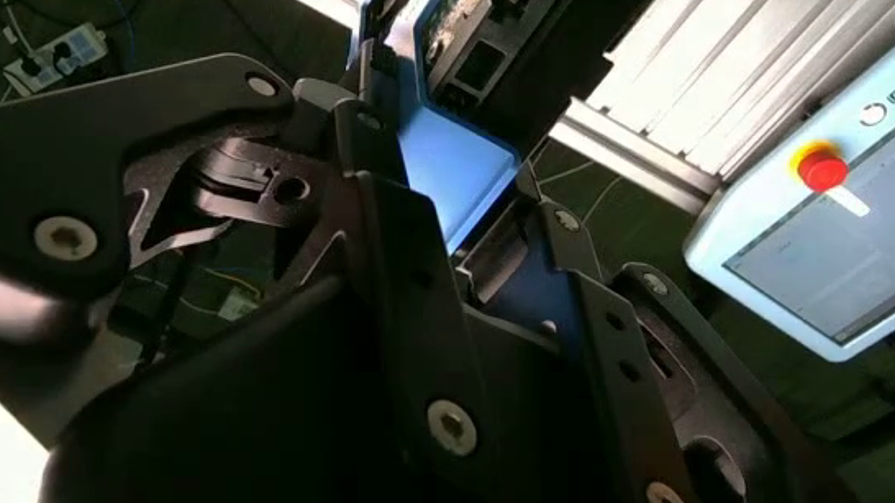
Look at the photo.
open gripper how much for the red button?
2.9 centimetres

